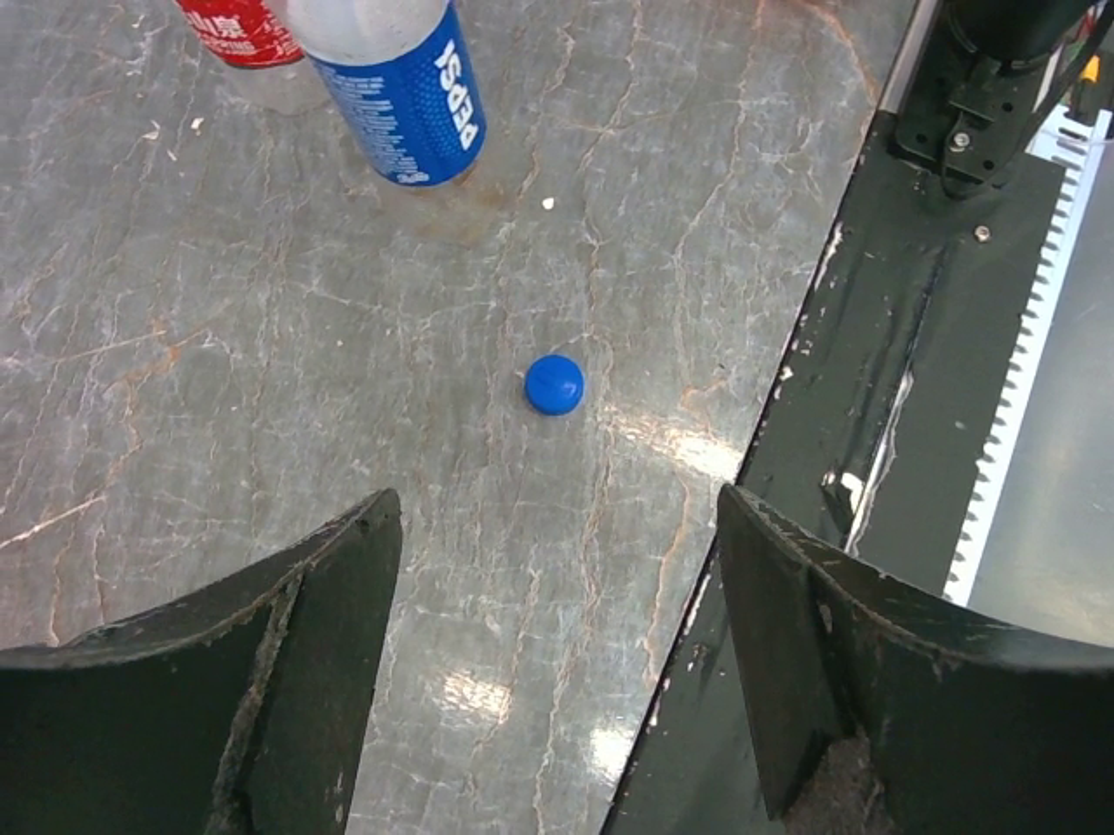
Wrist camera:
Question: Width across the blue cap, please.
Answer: It's about 1.2 inches across.

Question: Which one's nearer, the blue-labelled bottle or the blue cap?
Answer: the blue-labelled bottle

